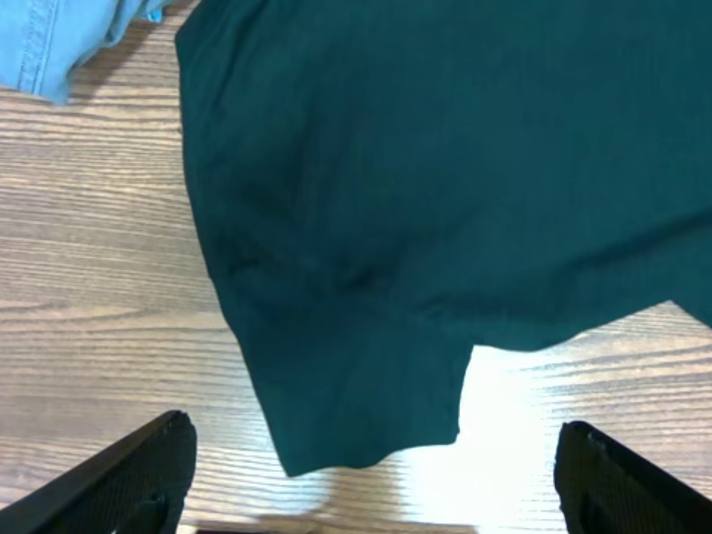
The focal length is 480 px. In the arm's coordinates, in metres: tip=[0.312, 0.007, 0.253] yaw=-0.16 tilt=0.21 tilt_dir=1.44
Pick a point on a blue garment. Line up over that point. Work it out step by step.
Blue garment: at (18, 42)
Where the gripper would land: (379, 228)
Error right in the image ≈ -0.188 m
Error up in the image ≈ 0.107 m
Image right, in the arm's axes = (cos(yaw), sin(yaw)) = (cos(-0.16), sin(-0.16)) = (0.987, -0.159)
Image up, in the arm's axes = (-sin(yaw), cos(yaw)) = (0.159, 0.987)
Move = error right × image right + error up × image up = -0.188 × (0.987, -0.159) + 0.107 × (0.159, 0.987) = (-0.169, 0.136) m
New position = tip + move = (0.312, 0.007) + (-0.169, 0.136) = (0.143, 0.143) m
Distance to move = √((-0.169)² + 0.136²) = 0.217 m
Lined up to begin with (within 0.02 m)? 0.217 ≥ 0.02, so no
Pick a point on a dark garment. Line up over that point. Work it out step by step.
Dark garment: at (493, 171)
Where the gripper would land: (379, 228)
Error right in the image ≈ 0.078 m
Error up in the image ≈ 0.042 m
Image right, in the arm's axes = (cos(yaw), sin(yaw)) = (cos(-0.16), sin(-0.16)) = (0.987, -0.159)
Image up, in the arm's axes = (-sin(yaw), cos(yaw)) = (0.159, 0.987)
Move = error right × image right + error up × image up = 0.078 × (0.987, -0.159) + 0.042 × (0.159, 0.987) = (0.084, 0.029) m
New position = tip + move = (0.312, 0.007) + (0.084, 0.029) = (0.396, 0.036) m
Distance to move = √(0.084² + 0.029²) = 0.089 m
Lined up to begin with (within 0.02 m)? 0.089 ≥ 0.02, so no
